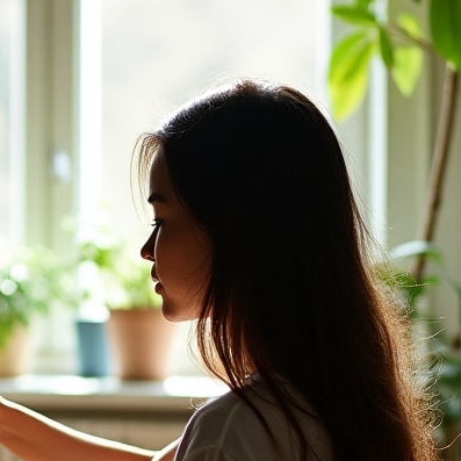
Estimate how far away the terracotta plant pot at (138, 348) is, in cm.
293.0
